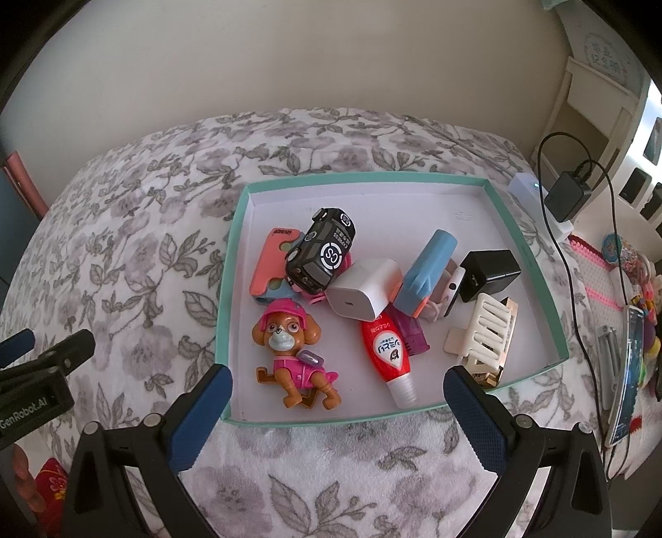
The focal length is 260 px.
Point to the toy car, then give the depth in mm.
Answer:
(324, 253), 167 mm

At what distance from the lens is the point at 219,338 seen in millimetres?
171

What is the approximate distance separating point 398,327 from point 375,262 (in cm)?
5.3

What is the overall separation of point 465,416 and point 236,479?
16.9 centimetres

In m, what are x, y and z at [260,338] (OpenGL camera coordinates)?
(-0.054, -0.033, -0.175)

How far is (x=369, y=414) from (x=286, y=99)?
0.570m

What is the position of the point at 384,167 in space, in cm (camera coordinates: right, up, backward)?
(6.4, 16.3, -30.3)

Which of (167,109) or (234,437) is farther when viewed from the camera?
(167,109)

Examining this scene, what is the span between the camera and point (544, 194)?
0.831 ft

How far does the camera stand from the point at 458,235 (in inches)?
9.68

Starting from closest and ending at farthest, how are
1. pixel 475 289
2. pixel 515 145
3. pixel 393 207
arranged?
1. pixel 475 289
2. pixel 393 207
3. pixel 515 145

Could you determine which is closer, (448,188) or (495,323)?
(495,323)

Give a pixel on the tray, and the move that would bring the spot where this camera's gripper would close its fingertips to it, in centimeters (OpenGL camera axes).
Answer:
[533,265], offset (20.1, 6.3, -7.1)

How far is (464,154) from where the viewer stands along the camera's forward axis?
12.95 inches

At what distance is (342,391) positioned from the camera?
0.583 ft

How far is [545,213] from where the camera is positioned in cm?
22.9

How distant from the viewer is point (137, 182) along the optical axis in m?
0.327

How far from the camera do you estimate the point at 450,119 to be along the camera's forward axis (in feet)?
1.358

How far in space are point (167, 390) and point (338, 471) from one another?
0.516 ft
